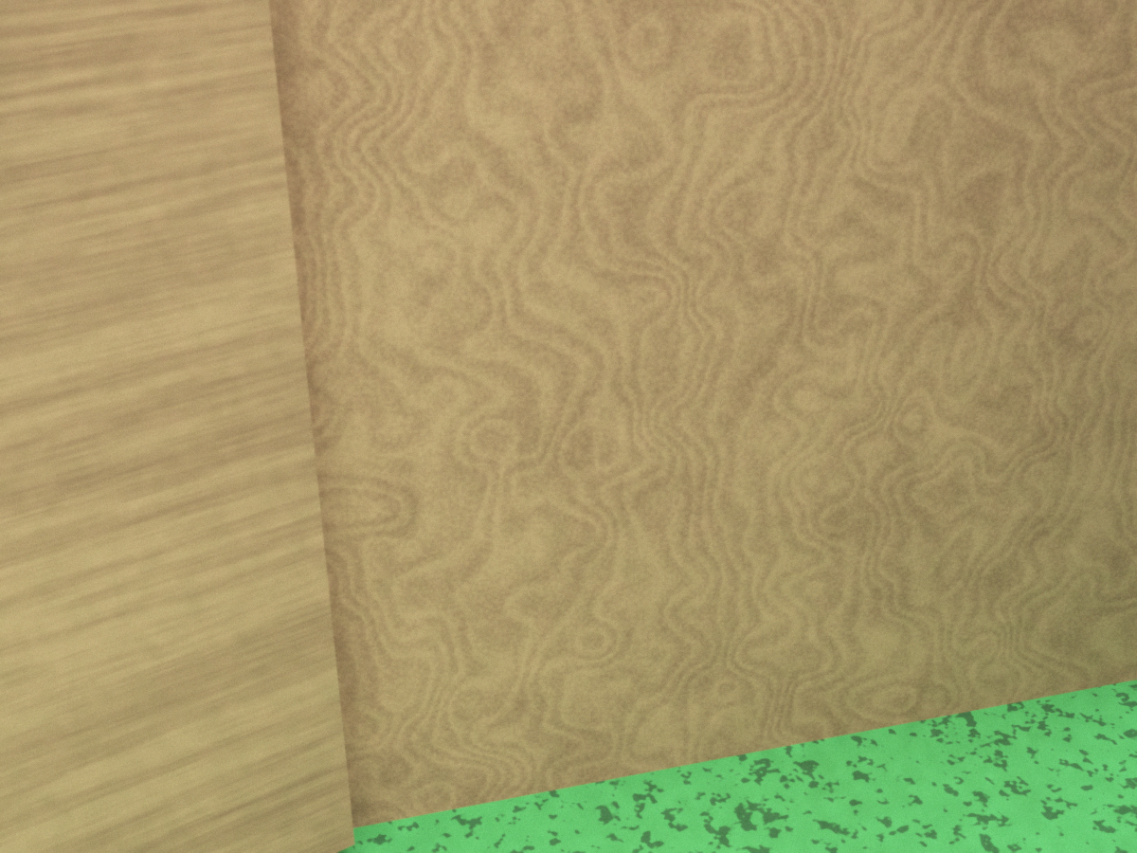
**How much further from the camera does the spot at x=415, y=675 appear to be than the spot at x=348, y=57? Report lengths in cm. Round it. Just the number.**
8

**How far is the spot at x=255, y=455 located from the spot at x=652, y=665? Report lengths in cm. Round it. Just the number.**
13

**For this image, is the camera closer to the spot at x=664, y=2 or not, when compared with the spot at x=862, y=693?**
Yes.

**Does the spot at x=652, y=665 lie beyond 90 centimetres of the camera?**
No.

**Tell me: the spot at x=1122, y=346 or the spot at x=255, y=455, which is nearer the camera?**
spot at x=255, y=455

